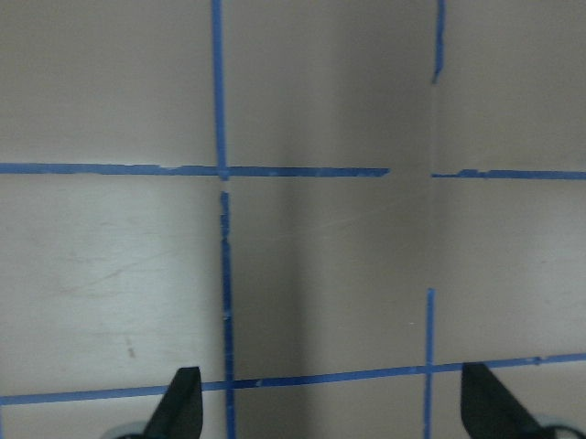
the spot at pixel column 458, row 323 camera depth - 21 in.
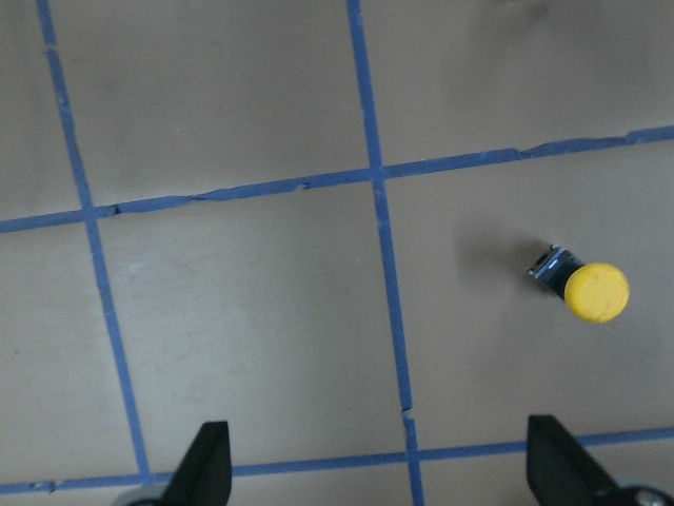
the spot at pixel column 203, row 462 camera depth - 5 in.
